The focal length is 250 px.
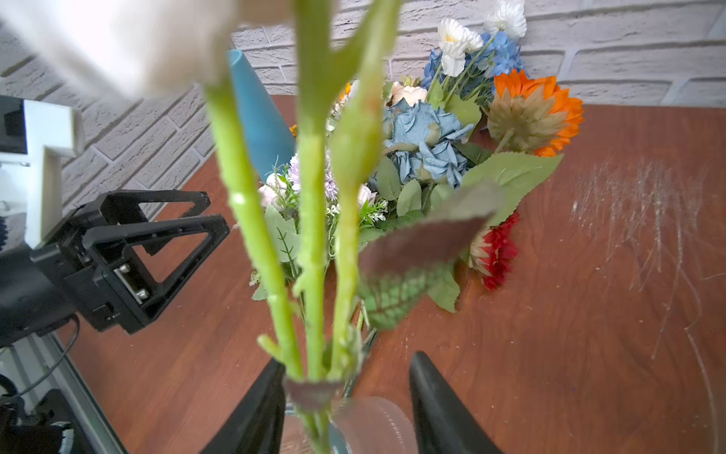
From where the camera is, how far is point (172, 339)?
0.398m

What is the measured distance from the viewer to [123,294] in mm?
165

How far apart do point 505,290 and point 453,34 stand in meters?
0.341

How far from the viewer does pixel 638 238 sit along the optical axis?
11.26 inches

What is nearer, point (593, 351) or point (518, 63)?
point (593, 351)

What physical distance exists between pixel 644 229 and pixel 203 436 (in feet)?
1.863

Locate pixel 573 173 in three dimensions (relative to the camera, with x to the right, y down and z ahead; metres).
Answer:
(0.307, -0.063, 0.349)

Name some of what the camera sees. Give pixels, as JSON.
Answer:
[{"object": "glass vase", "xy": [373, 416]}]

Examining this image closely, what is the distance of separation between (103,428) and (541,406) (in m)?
0.549

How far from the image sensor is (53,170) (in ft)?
0.575

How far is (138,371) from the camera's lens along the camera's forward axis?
38.5cm

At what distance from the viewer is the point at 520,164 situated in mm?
249

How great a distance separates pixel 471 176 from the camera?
0.262m

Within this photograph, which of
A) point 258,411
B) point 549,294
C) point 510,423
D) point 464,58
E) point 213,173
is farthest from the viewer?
point 213,173

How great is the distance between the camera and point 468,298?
304mm

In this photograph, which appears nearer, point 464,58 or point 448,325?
point 448,325

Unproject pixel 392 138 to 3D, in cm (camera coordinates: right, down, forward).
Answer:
(5.1, -9.7, 31.3)

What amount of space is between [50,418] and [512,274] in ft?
2.242
